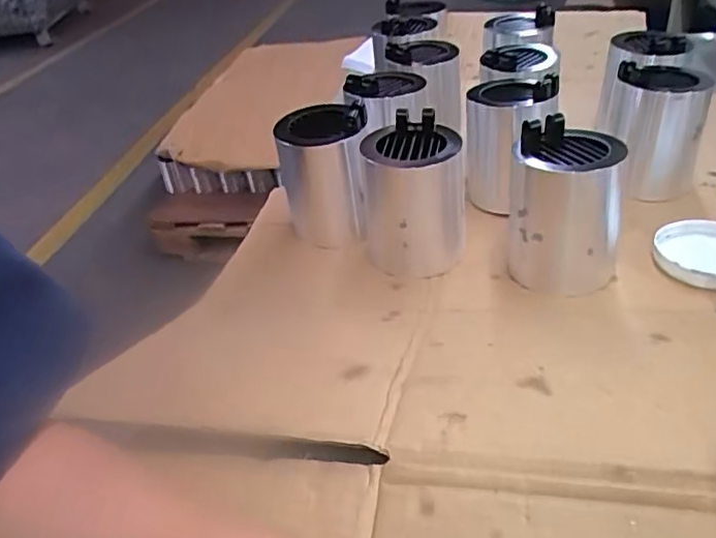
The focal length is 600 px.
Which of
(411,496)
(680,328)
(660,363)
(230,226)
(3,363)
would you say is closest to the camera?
(3,363)

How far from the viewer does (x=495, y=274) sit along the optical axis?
51.9cm

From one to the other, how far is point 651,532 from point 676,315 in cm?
22.9

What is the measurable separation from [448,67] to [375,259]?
24.2 cm

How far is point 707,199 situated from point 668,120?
0.109 m

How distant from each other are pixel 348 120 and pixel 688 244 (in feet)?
1.070

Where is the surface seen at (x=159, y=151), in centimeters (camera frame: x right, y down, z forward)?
(-63.1, -37.5, 195.5)

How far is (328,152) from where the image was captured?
52.8 cm

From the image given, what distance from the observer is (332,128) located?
0.540 metres

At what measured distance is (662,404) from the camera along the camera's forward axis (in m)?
0.321

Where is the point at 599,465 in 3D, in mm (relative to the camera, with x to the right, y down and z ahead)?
(117, 94, 282)

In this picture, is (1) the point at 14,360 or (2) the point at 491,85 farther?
(2) the point at 491,85

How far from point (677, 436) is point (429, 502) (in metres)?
0.129

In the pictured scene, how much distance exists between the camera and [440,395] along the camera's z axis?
34.6cm

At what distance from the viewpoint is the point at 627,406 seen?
321mm

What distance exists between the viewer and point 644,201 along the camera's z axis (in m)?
0.589

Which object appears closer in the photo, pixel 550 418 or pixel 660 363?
pixel 550 418

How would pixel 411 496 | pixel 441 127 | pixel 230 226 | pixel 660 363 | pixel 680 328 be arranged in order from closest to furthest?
pixel 411 496 → pixel 660 363 → pixel 680 328 → pixel 441 127 → pixel 230 226

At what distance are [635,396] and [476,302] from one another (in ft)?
0.588

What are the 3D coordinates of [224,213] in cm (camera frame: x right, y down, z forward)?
(-41.0, -17.1, 187.8)

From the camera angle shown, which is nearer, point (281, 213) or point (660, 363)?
point (660, 363)

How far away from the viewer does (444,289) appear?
520 millimetres

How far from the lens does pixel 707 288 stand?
46.0 cm
